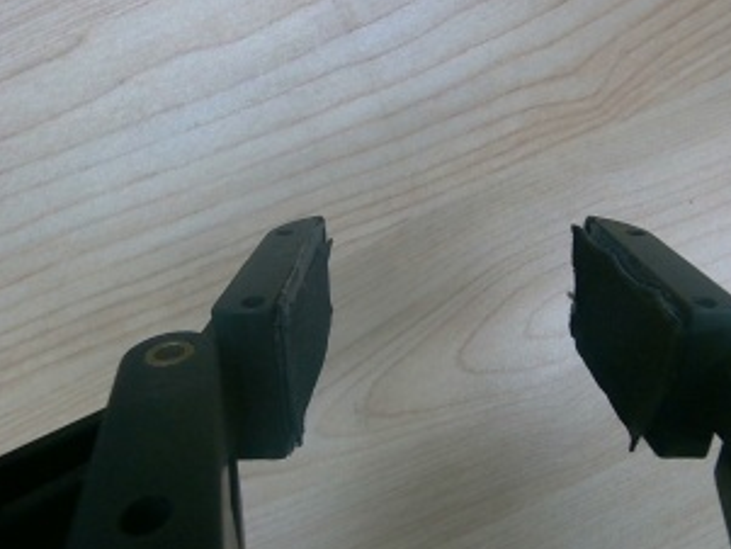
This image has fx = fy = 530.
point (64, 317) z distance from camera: 15.9 centimetres
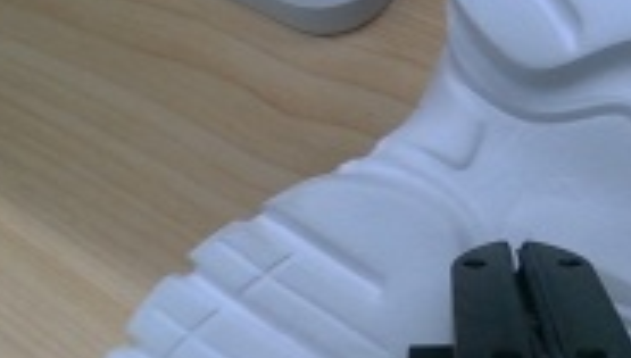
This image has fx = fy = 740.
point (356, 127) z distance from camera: 21.8 centimetres
